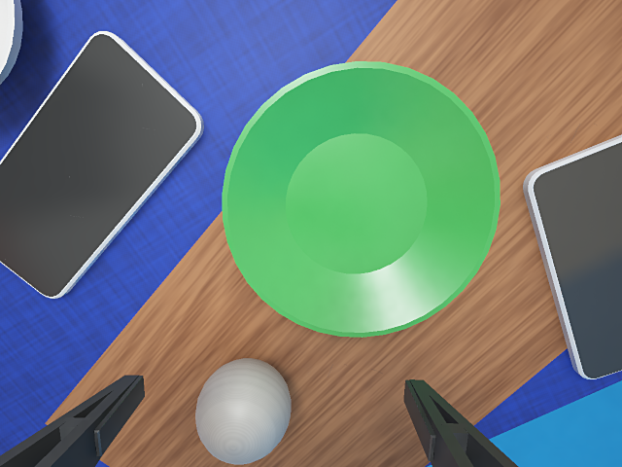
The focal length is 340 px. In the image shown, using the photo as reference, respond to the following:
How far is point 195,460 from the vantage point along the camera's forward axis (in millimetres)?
249

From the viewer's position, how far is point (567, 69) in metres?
0.185

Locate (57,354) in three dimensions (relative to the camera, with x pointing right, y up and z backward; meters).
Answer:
(-0.175, -0.083, -0.232)

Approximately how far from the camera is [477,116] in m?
0.191

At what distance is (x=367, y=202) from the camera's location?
0.199m

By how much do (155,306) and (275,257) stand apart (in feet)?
0.297

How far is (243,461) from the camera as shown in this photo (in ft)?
0.600

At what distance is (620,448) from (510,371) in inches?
16.54

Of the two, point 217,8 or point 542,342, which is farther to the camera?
point 542,342

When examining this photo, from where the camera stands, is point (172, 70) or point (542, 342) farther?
point (542, 342)

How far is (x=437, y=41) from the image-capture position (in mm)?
183

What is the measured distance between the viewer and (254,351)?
0.228 metres

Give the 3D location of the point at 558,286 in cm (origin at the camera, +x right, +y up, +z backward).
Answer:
(15.1, -3.2, -20.5)

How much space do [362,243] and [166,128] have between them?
0.131 meters

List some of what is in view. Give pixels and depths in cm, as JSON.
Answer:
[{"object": "phone", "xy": [88, 162], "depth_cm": 19.3}, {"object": "ball", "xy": [243, 411], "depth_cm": 17.9}, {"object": "plate", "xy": [361, 198], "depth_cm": 19.9}]

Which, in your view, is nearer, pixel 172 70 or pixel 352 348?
pixel 172 70

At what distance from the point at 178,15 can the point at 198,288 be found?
0.519ft

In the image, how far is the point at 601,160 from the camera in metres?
0.188
